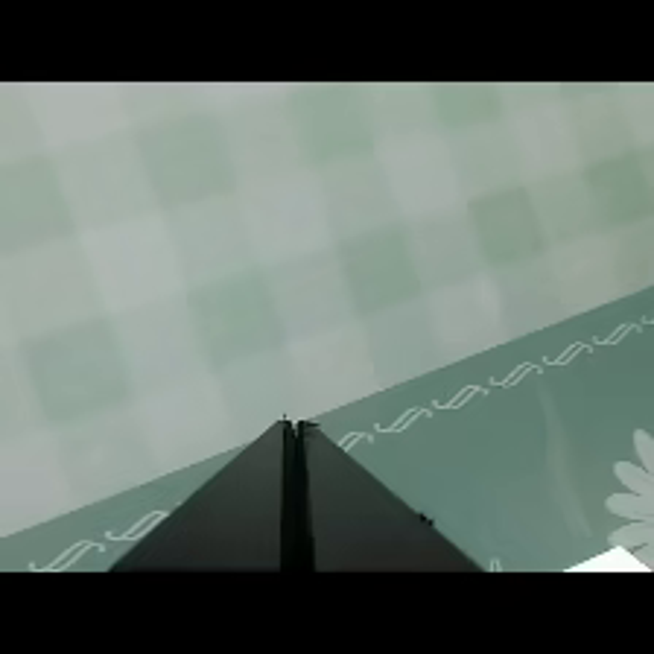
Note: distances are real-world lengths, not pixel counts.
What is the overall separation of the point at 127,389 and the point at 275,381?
7.1 cm

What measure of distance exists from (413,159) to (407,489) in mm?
174

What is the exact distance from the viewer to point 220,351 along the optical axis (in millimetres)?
337

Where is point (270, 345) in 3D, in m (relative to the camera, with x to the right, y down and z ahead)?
(-0.017, 0.004, 0.345)

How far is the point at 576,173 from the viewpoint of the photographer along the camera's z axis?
404 millimetres

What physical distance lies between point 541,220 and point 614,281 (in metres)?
0.059

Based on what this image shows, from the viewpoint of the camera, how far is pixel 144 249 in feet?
1.082

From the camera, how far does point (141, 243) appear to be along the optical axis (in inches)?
12.97

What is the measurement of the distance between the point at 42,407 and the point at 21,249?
7.1 cm

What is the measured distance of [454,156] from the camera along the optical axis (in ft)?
1.250

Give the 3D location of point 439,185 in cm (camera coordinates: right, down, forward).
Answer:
(7.2, -8.2, 37.7)

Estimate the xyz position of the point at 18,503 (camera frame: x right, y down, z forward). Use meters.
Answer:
(-0.126, 0.073, 0.309)

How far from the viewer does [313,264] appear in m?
0.354

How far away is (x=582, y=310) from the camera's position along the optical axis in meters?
0.400

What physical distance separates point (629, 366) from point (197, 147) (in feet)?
0.894

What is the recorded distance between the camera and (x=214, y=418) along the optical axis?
0.335m

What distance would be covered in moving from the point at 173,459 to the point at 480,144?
9.25 inches

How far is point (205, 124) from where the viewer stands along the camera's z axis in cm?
34.1
